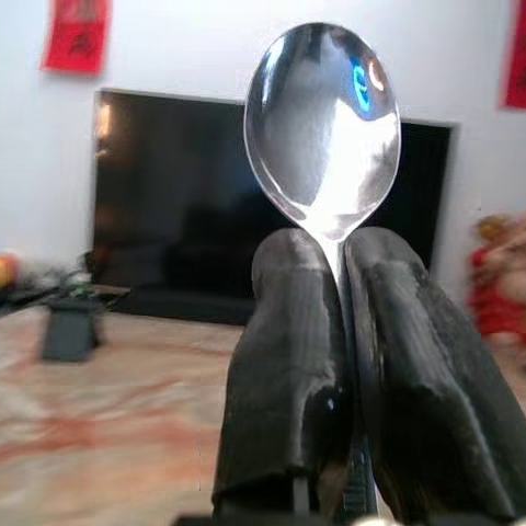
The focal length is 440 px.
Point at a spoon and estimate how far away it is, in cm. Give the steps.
Pixel: (324, 133)
Edge pixels: (260, 182), (389, 189)
Span in the image = √((389 - 260)² + (189 - 182)²) = 129 px
Physical span ≈ 3.1 cm
Distance = focal length · physical span / span in the image = 440 · 3.1 / 129 = 10.6 cm
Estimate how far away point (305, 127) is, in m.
0.11
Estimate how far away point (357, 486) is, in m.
0.07
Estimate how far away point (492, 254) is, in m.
1.06
